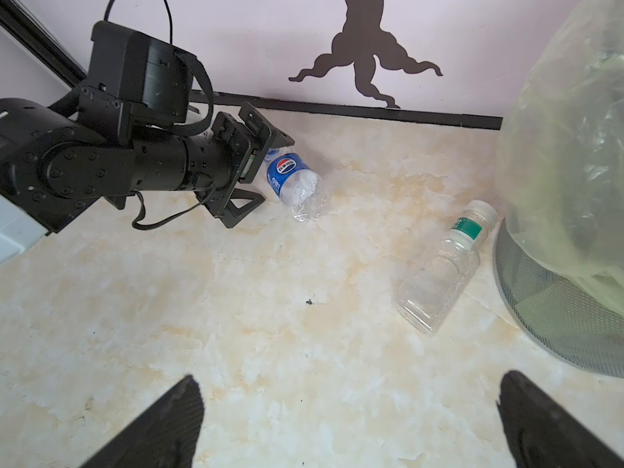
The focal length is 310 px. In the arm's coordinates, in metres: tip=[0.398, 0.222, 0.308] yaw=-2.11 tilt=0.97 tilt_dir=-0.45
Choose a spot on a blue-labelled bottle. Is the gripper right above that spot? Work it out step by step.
Blue-labelled bottle: at (291, 179)
Where the gripper would land: (381, 391)
Offset right in the picture: about -0.101 m
Offset up in the picture: about 0.233 m
Picture right, in the arm's axes = (cos(yaw), sin(yaw)) = (cos(-2.11), sin(-2.11)) = (-0.513, -0.858)
Picture up, in the arm's axes = (-sin(yaw), cos(yaw)) = (0.858, -0.513)
Move = offset right * picture right + offset up * picture up = -0.101 * (-0.513, -0.858) + 0.233 * (0.858, -0.513) = (0.252, -0.033) m
Goal = tip + move = (0.398, 0.222) + (0.252, -0.033) = (0.650, 0.189) m
Distance to move = sqrt(0.252^2 + (-0.033)^2) = 0.254 m
Lined up (within 0.02 m)? 0.254 >= 0.02, so no
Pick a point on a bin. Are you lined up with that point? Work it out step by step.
Bin: at (589, 200)
Where the gripper would land: (381, 391)
Offset right in the picture: about 0.111 m
Offset up in the picture: about 0.071 m
Picture right, in the arm's axes = (cos(yaw), sin(yaw)) = (cos(-2.11), sin(-2.11)) = (-0.513, -0.858)
Picture up, in the arm's axes = (-sin(yaw), cos(yaw)) = (0.858, -0.513)
Move = offset right * picture right + offset up * picture up = 0.111 * (-0.513, -0.858) + 0.071 * (0.858, -0.513) = (0.004, -0.132) m
Goal = tip + move = (0.398, 0.222) + (0.004, -0.132) = (0.402, 0.090) m
Distance to move = sqrt(0.004^2 + (-0.132)^2) = 0.132 m
Lined up (within 0.02 m)? 0.132 >= 0.02, so no
